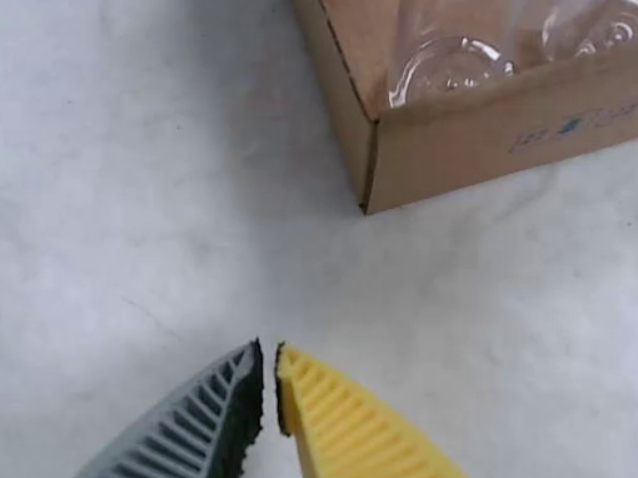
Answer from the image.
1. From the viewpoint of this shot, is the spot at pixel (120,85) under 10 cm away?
no
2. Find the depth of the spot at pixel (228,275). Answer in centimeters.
17 cm
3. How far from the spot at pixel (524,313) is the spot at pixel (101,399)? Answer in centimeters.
13 cm
